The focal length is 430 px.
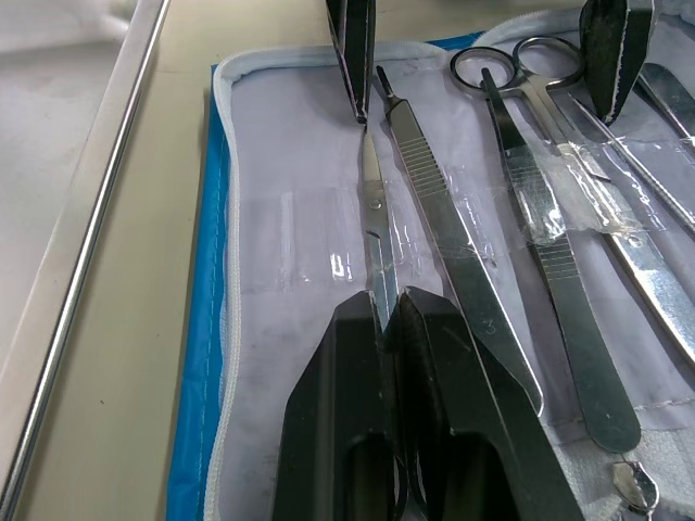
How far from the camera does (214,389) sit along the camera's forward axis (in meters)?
0.097

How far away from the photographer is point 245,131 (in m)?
0.147

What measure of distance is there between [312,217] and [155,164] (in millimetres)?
72

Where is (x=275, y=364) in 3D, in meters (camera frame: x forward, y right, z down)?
(0.100, -0.017, 0.024)

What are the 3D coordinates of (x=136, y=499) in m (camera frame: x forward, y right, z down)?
(0.096, -0.048, 0.055)

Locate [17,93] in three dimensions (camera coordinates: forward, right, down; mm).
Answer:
(202, -157, -79)

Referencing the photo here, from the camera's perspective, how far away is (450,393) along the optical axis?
0.060 meters

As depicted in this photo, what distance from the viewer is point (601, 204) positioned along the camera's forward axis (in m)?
0.115

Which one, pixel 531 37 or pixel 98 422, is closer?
pixel 98 422

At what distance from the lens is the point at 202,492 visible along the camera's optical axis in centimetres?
8.5

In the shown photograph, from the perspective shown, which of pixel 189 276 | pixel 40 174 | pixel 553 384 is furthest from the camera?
pixel 40 174

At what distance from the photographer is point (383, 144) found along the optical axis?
0.447 ft

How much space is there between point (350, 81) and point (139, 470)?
121mm

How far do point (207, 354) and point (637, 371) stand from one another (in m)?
0.098

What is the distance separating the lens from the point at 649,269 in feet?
0.344

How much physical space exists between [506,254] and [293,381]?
6.2 centimetres

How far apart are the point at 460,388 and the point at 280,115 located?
11.9cm

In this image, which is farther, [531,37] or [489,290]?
[531,37]

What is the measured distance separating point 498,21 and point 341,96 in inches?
3.11

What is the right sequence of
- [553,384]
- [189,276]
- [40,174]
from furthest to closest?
[40,174] > [189,276] > [553,384]

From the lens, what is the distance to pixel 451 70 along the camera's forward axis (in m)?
0.150

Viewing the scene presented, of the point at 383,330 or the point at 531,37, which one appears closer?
the point at 383,330

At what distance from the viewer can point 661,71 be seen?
143 mm
